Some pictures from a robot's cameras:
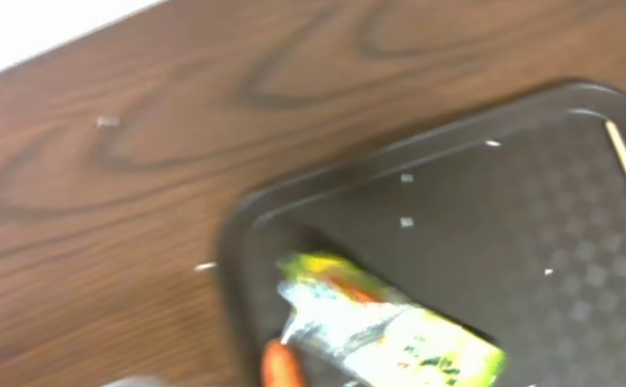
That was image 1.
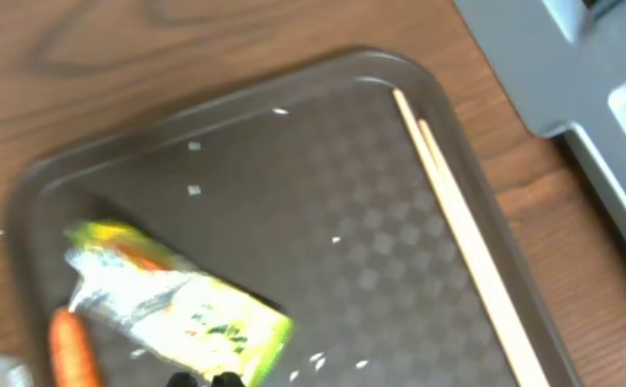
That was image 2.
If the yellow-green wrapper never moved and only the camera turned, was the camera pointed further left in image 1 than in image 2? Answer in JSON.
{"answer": "yes"}
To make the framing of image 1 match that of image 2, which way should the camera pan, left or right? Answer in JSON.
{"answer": "right"}
